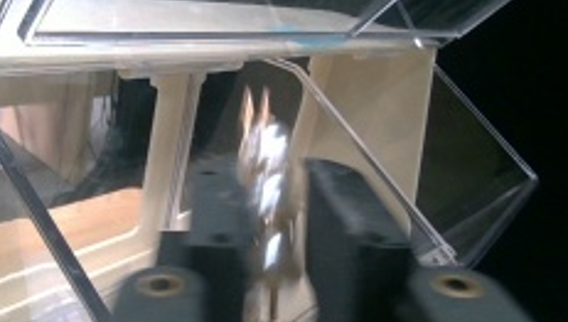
- is the surface at (234, 320) closer than 3.5 centimeters to the camera
Reply YES or NO.
- NO
- Work out how far the surface at (561, 11) is from the camera's viewpoint. Answer in centimeters. Answer in a sentence.
- The distance between the camera and the surface at (561, 11) comes out to 82.5 centimeters.
- Please tell me the depth of the surface at (478, 20) as seen from the camera. Answer in centimeters. Use a full sentence.
- In this image, the depth of the surface at (478, 20) is roughly 28.2 centimeters.
- What is the depth value of the surface at (505, 175) (centimeters)? Use a full sentence.
- From the lens, the surface at (505, 175) is about 29.0 centimeters away.
- Is the surface at (165, 99) or the surface at (365, 129) the nearer one? Use a full sentence.
- Of the surface at (165, 99) and the surface at (365, 129), the one in front from the camera's view is the surface at (165, 99).
- Give an estimate of the distance between the surface at (165, 99) and the surface at (234, 320). Answer in centimeters. Use a full sentence.
- Measured point to point, the surface at (165, 99) and the surface at (234, 320) are 17.3 centimeters apart.
